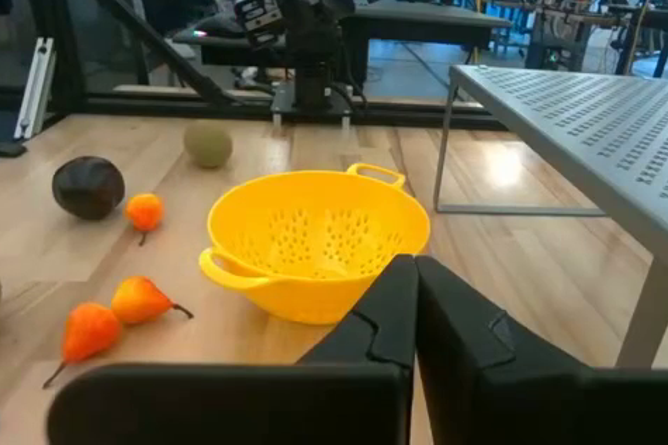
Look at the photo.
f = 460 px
Dragging the mouse pointer from the yellow colander at 311,227 to the small red-orange toy pear at 142,303 in this image, which way would it move, left or right?
left
Approaching the small red-orange toy pear at 142,303 to sweep it apart from the yellow colander at 311,227: come at it from the left or right, in camera terms?
right
